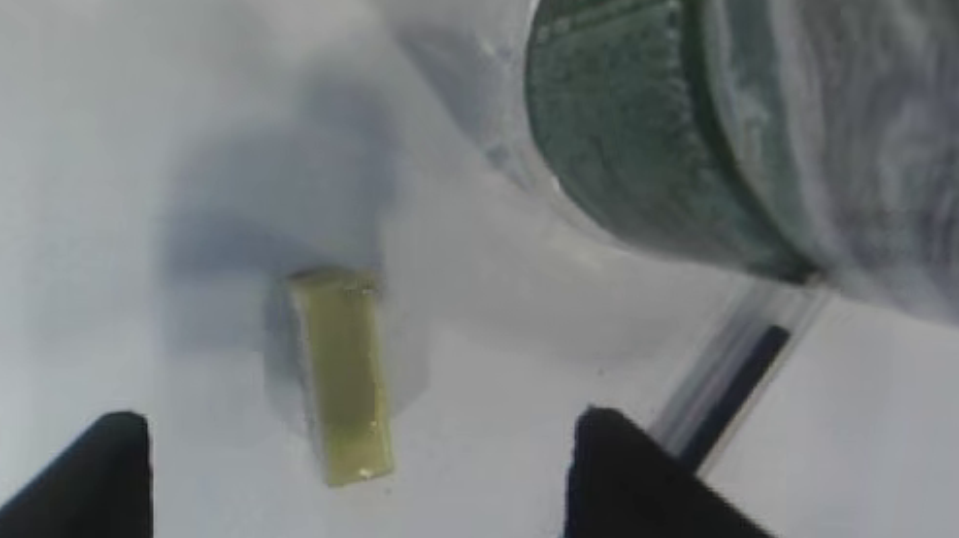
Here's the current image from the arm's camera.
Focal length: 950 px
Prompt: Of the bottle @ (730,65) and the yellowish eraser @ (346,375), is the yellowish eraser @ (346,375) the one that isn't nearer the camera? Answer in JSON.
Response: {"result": "yes"}

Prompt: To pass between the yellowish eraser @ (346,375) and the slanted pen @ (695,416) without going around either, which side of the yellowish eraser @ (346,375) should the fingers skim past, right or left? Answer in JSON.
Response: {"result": "right"}

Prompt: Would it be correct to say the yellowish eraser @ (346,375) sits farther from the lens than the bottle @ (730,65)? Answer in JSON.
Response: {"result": "yes"}

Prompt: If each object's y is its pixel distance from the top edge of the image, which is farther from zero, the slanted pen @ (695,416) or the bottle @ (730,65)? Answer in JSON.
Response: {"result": "the slanted pen"}

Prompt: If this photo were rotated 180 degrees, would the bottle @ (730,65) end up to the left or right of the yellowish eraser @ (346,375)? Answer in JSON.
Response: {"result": "left"}

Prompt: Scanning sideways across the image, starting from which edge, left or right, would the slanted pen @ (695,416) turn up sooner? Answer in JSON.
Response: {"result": "right"}

